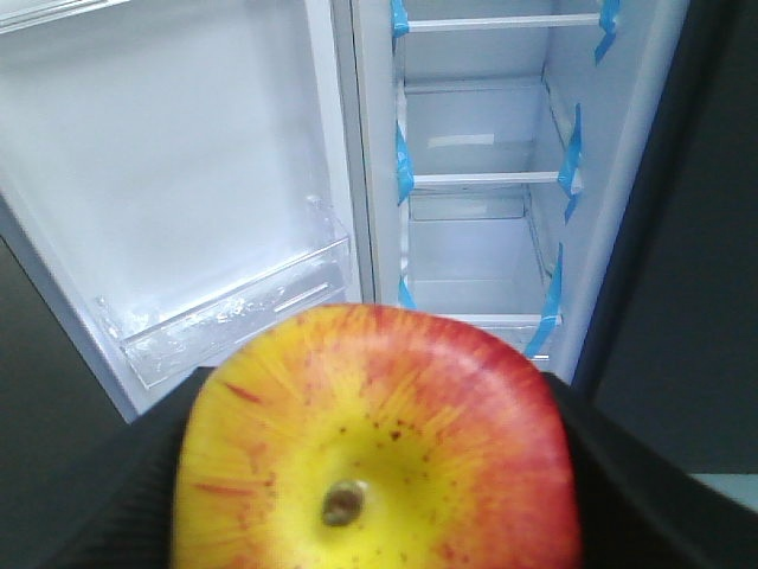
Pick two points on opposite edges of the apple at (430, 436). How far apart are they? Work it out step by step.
Actual size ~ 5.8 cm
Edges: (185, 436), (564, 436)
Size in the image = 564 - 185 = 379 px
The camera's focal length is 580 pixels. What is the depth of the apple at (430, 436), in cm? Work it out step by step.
Distance = focal length * actual size / size in the image = 580 * 5.8 / 379 = 8.9 cm
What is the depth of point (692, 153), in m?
0.695
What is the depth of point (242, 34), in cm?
54.4
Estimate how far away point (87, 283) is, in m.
0.588
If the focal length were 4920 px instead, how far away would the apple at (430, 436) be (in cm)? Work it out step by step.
Distance = focal length * actual size / size in the image = 4920 * 5.8 / 379 = 75.3 cm
